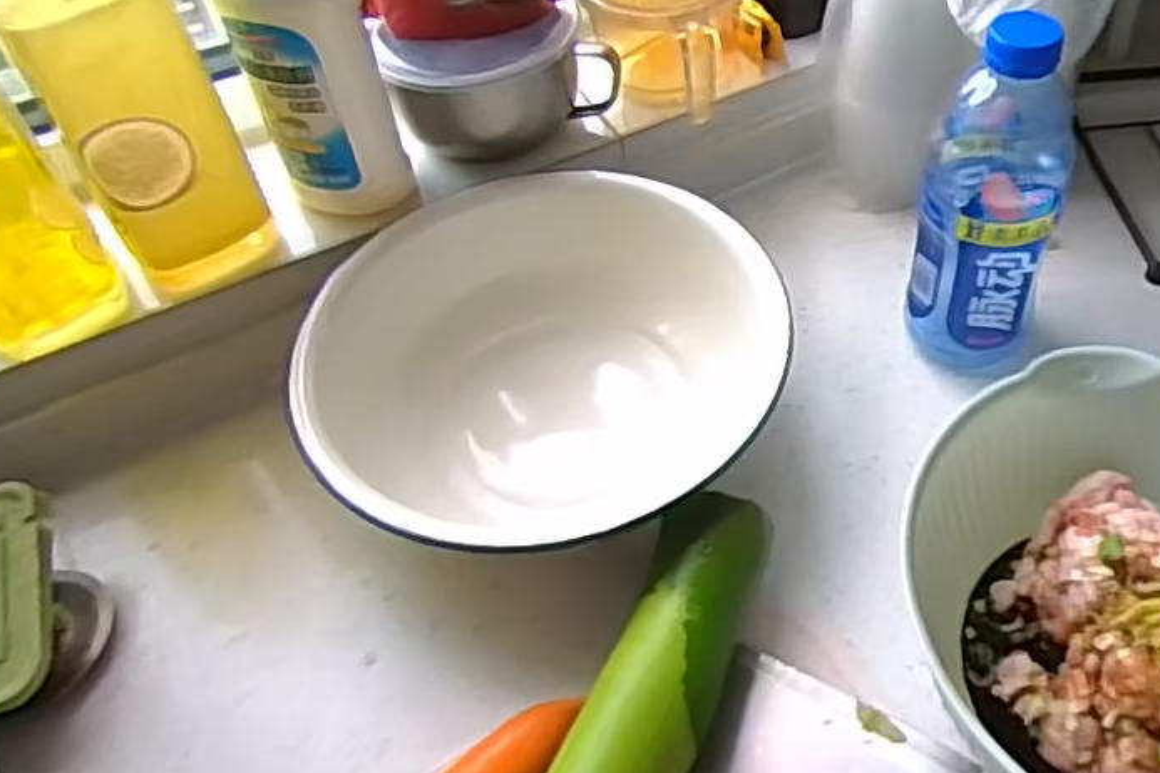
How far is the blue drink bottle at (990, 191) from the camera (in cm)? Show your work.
Edges: (1038, 12), (949, 370)
Physical span: about 22.9 cm
Span in pixels = sqrt((1038 - 949)^2 + (370 - 12)^2) = 369 px
Focal length: about 1010 px
Distance from the camera = focal length * physical span / span in pixels = 1010 * 22.9 / 369 = 62.7 cm
